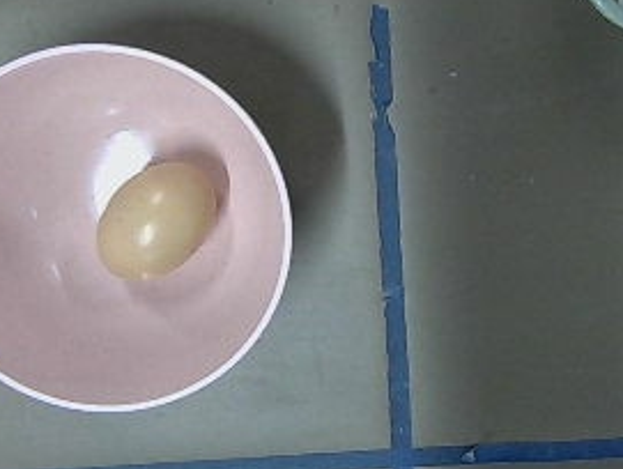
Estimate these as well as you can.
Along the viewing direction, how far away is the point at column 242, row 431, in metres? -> 0.521 metres
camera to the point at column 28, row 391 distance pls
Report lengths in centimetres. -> 44.4 centimetres
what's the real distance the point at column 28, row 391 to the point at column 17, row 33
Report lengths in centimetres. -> 15.8 centimetres
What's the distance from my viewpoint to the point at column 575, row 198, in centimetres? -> 48.2 centimetres
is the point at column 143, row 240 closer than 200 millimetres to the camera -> No
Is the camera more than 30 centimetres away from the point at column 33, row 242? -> Yes
